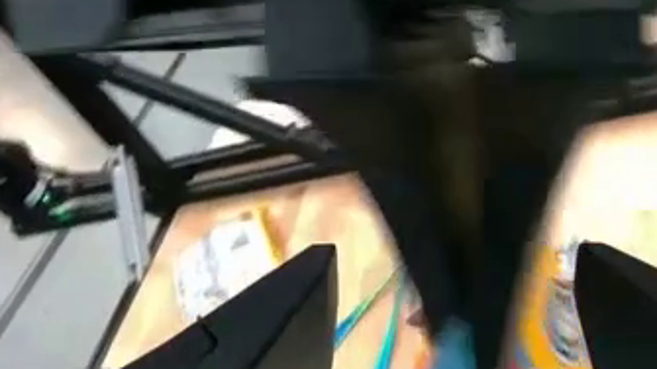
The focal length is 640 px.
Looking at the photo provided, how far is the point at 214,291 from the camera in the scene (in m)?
0.606

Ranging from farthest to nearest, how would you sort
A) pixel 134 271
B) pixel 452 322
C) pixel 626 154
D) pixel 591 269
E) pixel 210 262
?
1. pixel 134 271
2. pixel 210 262
3. pixel 626 154
4. pixel 452 322
5. pixel 591 269

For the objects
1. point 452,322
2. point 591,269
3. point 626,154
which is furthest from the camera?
point 626,154

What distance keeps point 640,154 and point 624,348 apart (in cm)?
50.0

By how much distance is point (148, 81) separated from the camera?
0.668 m

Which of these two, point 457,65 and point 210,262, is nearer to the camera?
point 457,65

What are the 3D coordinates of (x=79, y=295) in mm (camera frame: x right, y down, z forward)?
(-881, 394, 2371)

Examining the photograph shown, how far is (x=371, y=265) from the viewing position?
0.584 metres

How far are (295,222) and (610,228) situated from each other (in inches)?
12.77

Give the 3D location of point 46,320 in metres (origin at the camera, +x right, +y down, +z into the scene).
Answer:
(-0.985, 0.477, 2.347)

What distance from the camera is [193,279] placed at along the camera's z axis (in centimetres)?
63.9

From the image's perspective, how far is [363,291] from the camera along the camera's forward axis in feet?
1.866

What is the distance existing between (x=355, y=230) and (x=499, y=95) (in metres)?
0.526

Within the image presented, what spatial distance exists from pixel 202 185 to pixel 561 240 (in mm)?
445

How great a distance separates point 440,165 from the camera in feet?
0.375

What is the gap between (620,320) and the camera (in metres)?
0.086

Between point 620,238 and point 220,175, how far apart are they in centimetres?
47.3

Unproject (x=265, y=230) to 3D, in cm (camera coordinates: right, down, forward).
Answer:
(-6.1, 4.6, 64.9)

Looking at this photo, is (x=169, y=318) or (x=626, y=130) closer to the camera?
(x=626, y=130)

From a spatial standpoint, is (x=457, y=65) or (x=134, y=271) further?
(x=134, y=271)

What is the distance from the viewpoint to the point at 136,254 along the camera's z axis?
742 mm

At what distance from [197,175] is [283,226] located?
0.176 metres

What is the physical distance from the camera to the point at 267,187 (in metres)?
0.747
